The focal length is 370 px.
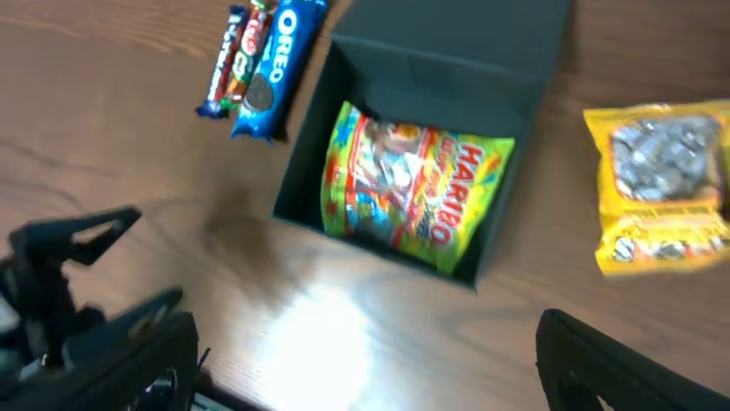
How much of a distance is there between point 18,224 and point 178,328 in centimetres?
65.4

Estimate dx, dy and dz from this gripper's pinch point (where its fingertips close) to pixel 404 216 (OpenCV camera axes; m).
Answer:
(0.043, -0.022, 0.279)

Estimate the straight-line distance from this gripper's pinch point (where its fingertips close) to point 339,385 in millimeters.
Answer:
337

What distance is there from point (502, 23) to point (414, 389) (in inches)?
14.26

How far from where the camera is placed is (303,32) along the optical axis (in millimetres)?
418

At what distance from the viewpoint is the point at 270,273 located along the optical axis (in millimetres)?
427

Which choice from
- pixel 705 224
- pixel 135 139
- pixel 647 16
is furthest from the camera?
pixel 135 139

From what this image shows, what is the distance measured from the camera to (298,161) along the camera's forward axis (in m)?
0.36

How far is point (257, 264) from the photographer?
433 millimetres

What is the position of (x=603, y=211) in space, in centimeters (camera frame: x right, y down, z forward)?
(22.0, 0.7, 33.4)

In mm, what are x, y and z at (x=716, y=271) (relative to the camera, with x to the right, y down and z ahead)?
(307, 58, 317)

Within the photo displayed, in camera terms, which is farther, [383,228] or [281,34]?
[281,34]

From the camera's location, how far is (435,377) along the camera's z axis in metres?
0.37

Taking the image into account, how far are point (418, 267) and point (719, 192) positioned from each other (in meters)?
0.24

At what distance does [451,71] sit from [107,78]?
1.625 ft

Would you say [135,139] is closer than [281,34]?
No

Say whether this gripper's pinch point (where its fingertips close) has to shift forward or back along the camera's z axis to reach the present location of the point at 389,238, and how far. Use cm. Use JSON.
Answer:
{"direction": "forward", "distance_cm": 28.0}

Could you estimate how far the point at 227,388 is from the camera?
42.5 centimetres

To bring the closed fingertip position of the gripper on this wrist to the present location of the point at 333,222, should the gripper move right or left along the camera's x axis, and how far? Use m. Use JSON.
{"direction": "left", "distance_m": 0.029}

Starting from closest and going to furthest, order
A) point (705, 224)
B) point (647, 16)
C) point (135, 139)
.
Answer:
point (705, 224) → point (647, 16) → point (135, 139)

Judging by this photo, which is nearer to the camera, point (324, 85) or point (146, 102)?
point (324, 85)

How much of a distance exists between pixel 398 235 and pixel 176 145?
1.054 ft

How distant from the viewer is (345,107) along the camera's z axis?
39.4 cm

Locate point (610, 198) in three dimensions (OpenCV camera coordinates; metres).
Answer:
(0.219, -0.005, 0.323)

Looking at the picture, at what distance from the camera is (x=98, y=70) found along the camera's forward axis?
1.768ft

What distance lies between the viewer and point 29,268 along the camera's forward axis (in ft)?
0.91

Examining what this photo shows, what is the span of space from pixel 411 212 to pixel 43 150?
22.15 inches
